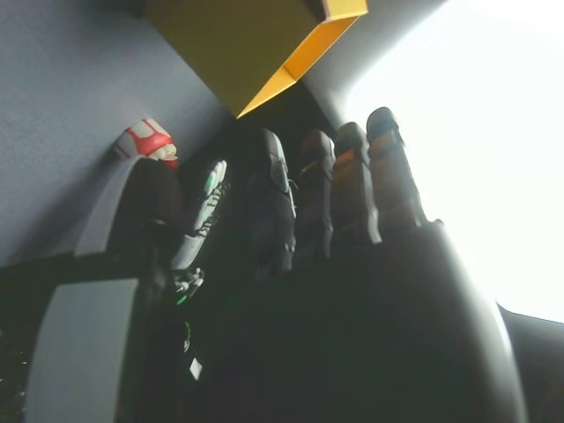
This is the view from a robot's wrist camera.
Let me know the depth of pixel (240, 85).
19.2 cm
